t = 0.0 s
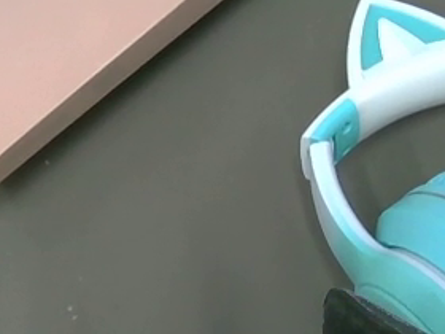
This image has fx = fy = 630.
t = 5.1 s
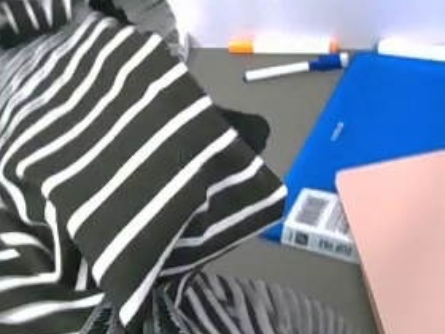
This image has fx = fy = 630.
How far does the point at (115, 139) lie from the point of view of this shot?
~14.7 cm

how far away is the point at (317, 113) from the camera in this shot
~64.6 cm

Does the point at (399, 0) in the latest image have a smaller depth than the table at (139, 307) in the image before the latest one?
No

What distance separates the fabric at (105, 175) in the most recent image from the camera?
~14.2 cm

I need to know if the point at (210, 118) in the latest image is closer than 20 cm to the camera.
Yes

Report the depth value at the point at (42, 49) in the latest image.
~17.9 cm

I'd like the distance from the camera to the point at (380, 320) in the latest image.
~43.4 cm

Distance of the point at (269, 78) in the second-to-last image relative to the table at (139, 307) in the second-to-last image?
~12.6 cm

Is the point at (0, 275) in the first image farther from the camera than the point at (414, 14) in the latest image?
No

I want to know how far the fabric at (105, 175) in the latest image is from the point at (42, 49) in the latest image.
~5.8 cm

